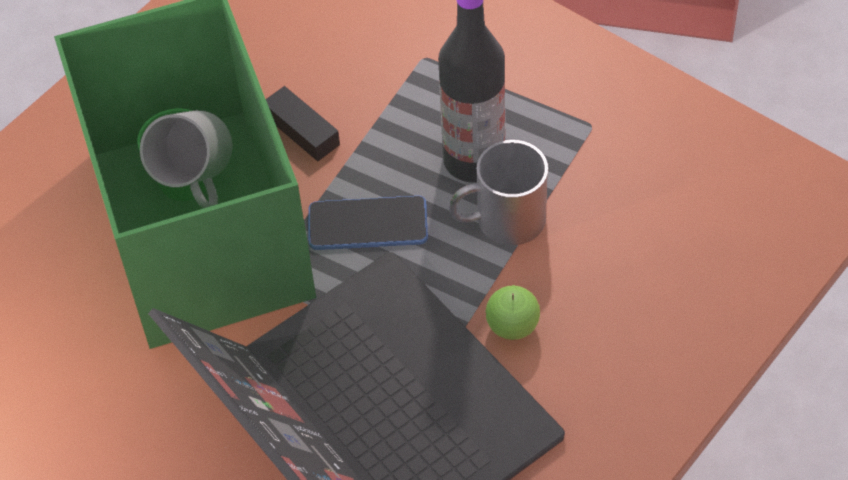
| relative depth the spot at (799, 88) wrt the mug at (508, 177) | 1.14 m |
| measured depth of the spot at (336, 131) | 2.17 m |
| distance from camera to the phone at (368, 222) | 2.11 m |
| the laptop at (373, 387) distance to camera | 1.98 m |
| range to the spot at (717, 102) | 2.21 m |
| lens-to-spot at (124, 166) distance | 2.18 m |
